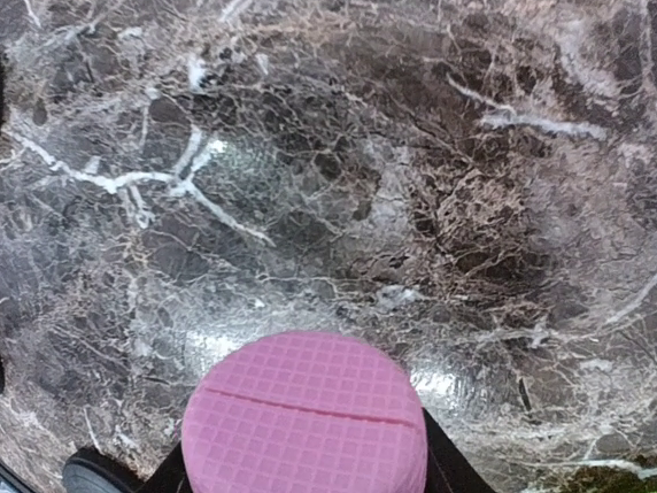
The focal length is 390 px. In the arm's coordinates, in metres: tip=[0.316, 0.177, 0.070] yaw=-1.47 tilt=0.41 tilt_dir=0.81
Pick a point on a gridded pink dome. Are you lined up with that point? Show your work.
Gridded pink dome: pixel (304, 416)
Going straight down, the gripper lands at: (355, 341)
Gap right in the image ≈ 0.005 m (measured in the arm's xy plane; from this camera angle, the point appears left of the landing spot)
Gap up in the image ≈ 0.021 m (measured in the arm's xy plane; from this camera angle, the point appears below the landing spot)
Image right, in the arm's axes = (cos(yaw), sin(yaw)) = (cos(-1.47), sin(-1.47)) = (0.101, -0.995)
Image up, in the arm's axes = (-sin(yaw), cos(yaw)) = (0.995, 0.101)
Move = gap right × image right + gap up × image up = 0.005 × (0.101, -0.995) + 0.021 × (0.995, 0.101) = (0.021, -0.003) m
Goal = tip + move = (0.316, 0.177) + (0.021, -0.003) = (0.337, 0.174) m
Length of the move = √(0.021² + (-0.003)²) = 0.021 m
Lined up (within 0.02 m)? 0.021 ≥ 0.02, so no
